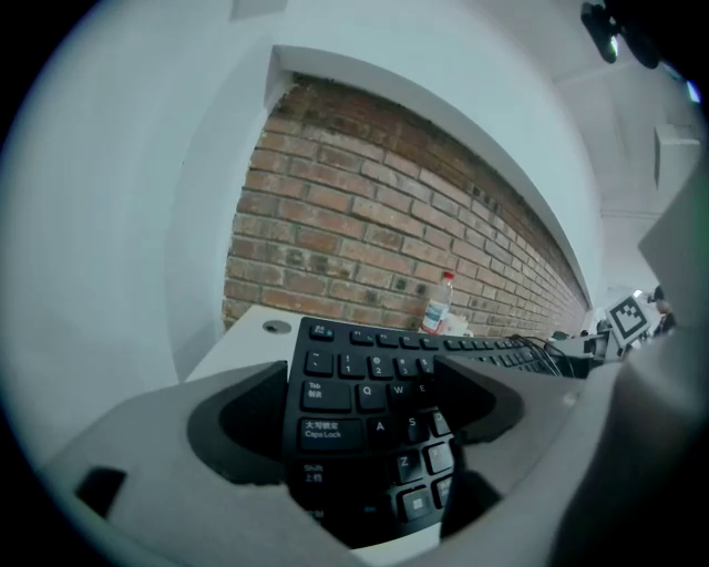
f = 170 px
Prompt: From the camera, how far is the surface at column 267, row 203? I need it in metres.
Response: Estimated at 0.375 metres.

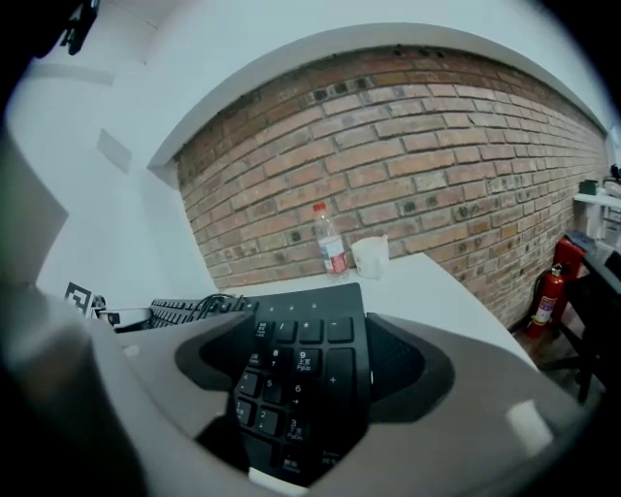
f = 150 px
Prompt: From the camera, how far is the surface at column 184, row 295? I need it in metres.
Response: Estimated at 0.506 metres.

